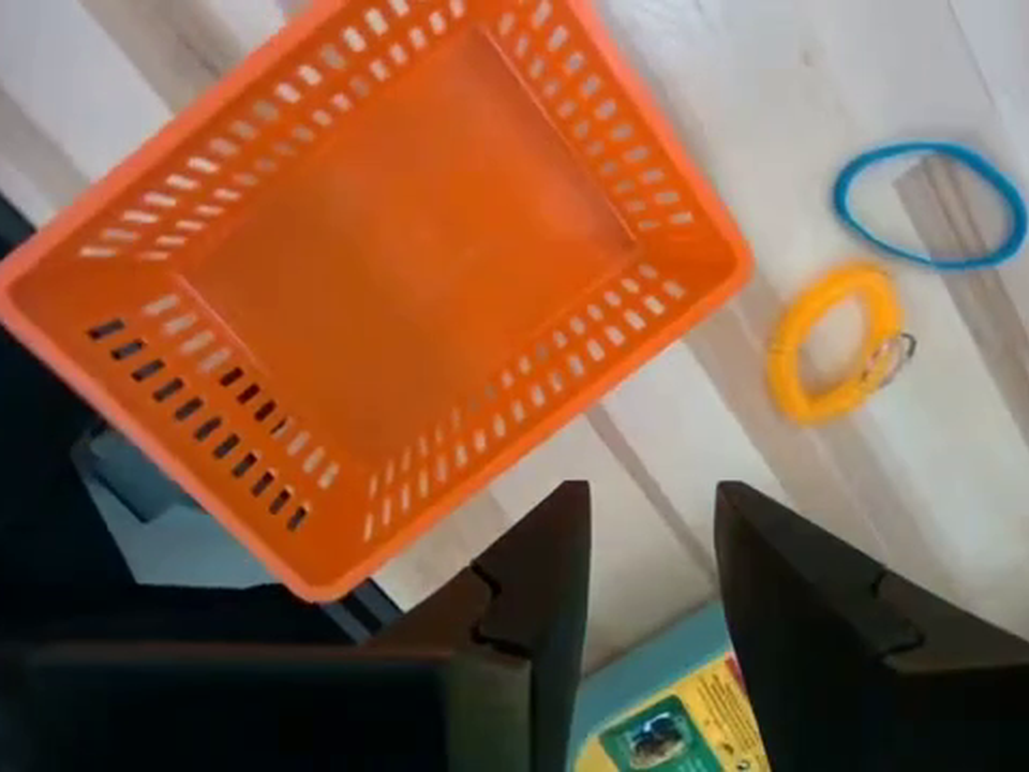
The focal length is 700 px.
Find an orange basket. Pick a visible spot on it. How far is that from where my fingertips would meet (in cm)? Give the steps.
Where the fingertips would meet: at (658, 507), depth ≈ 10.9 cm
Orange basket: at (376, 279), depth ≈ 22.5 cm
Forward = object depth − fingertip depth = 22.5 − 10.9 = 11.6 cm
Right of the fingertips ≈ -8.0 cm
Down from the fingertips ≈ -5.4 cm
Distance = √(forward² + right² + down²) = √(11.6² + (-8.0)² + (-5.4)²) = 15.1 cm
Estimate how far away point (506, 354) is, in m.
0.235
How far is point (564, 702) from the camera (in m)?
0.079
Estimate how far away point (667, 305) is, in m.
0.194
